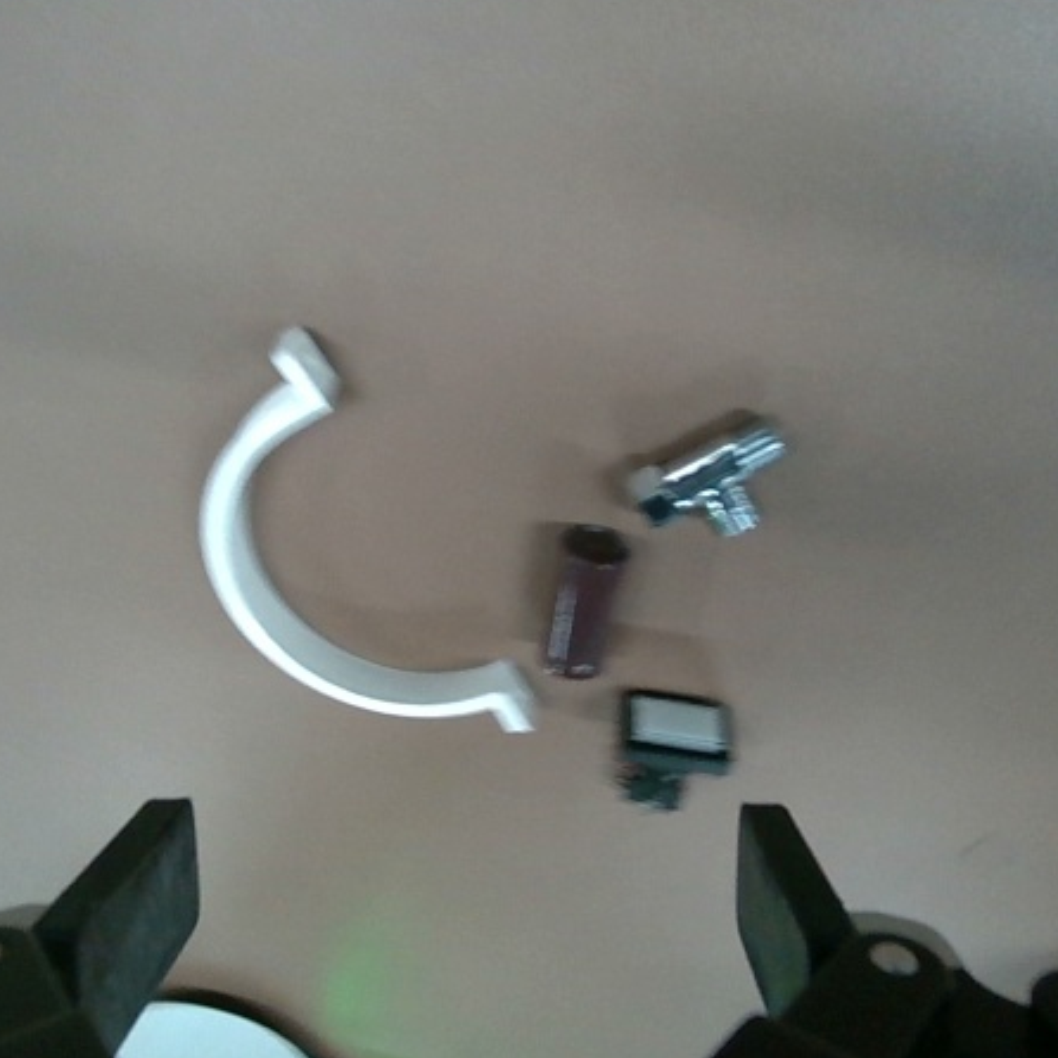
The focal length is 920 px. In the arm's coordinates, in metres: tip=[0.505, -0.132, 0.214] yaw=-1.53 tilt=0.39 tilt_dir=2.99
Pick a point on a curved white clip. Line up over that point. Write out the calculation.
Curved white clip: at (292, 406)
Going straight down, the gripper lands at: (537, 409)
Error right in the image: about -0.092 m
Error up in the image: about 0.007 m
Image right, in the arm's axes = (cos(yaw), sin(yaw)) = (cos(-1.53), sin(-1.53)) = (0.041, -0.999)
Image up, in the arm's axes = (-sin(yaw), cos(yaw)) = (0.999, 0.041)
Move = error right * image right + error up * image up = -0.092 * (0.041, -0.999) + 0.007 * (0.999, 0.041) = (0.003, 0.092) m
Goal = tip + move = (0.505, -0.132) + (0.003, 0.092) = (0.508, -0.040) m
Distance to move = sqrt(0.003^2 + 0.092^2) = 0.092 m
Lined up to begin with (within 0.02 m)? 0.092 >= 0.02, so no
